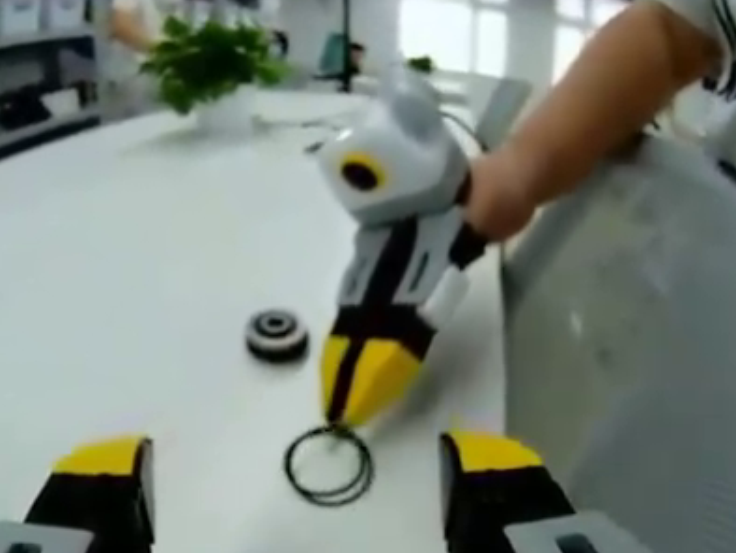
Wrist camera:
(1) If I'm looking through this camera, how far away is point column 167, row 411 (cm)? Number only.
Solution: 20.5
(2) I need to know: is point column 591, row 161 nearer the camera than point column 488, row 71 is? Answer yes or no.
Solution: Yes
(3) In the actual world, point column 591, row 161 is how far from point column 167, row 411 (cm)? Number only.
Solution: 34.4
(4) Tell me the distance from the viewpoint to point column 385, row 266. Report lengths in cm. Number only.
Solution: 24.5
